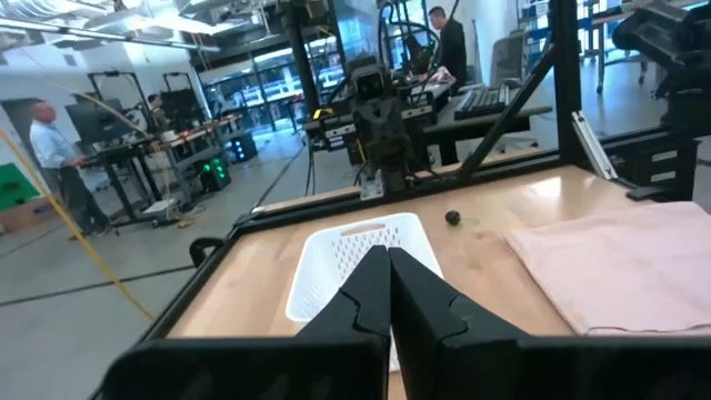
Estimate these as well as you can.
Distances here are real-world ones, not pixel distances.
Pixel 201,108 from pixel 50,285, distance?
2.59 m.

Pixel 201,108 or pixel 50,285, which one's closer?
Pixel 50,285.

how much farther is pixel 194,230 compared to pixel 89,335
1.27 m.

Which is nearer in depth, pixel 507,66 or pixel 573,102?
Pixel 573,102.

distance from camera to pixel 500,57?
3.25 m.

